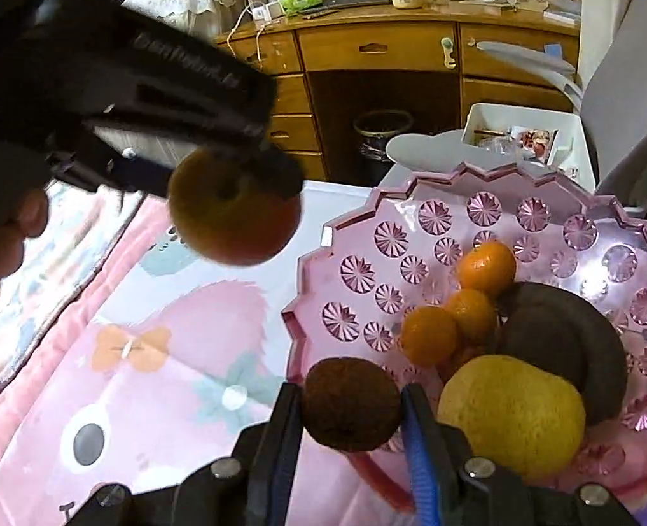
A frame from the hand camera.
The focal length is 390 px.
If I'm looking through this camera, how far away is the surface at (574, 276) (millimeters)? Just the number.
256
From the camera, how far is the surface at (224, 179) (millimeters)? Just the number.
173
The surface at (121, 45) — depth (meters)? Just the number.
0.076
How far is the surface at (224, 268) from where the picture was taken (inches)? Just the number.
15.0
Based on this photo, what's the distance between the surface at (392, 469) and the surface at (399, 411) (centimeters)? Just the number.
7.0
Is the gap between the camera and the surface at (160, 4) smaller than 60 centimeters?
Nope
